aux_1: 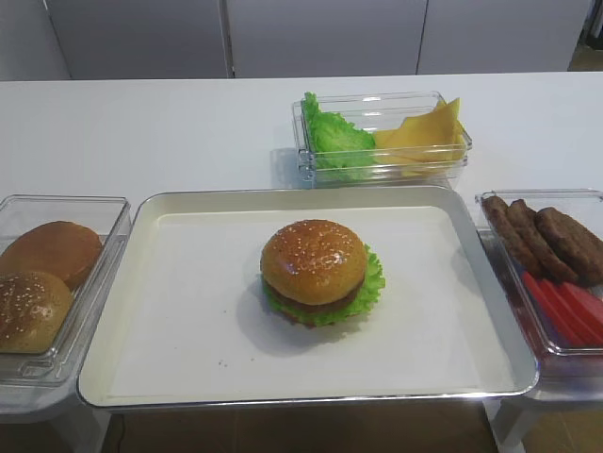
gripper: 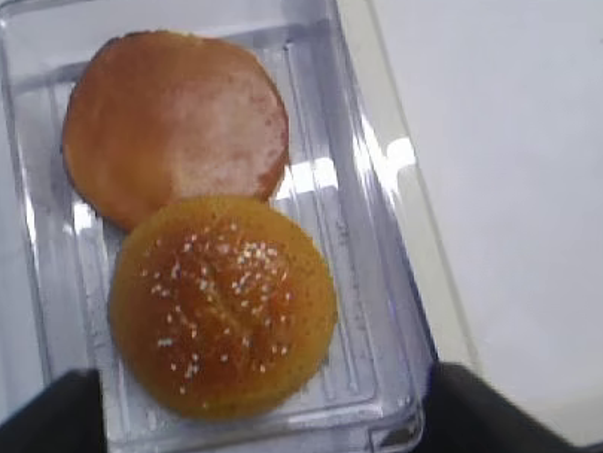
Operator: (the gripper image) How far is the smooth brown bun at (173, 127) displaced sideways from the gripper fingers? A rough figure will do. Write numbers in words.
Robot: Left by three centimetres.
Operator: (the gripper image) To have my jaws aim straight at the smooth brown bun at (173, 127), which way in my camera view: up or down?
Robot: Up.
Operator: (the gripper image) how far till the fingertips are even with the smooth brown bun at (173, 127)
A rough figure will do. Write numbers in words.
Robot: Twenty-one centimetres.
